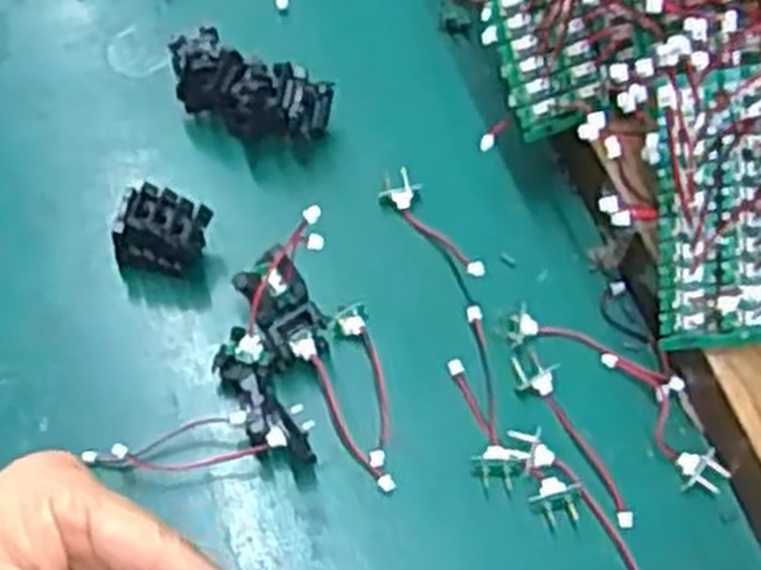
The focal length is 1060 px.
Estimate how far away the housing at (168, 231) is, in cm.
38.6
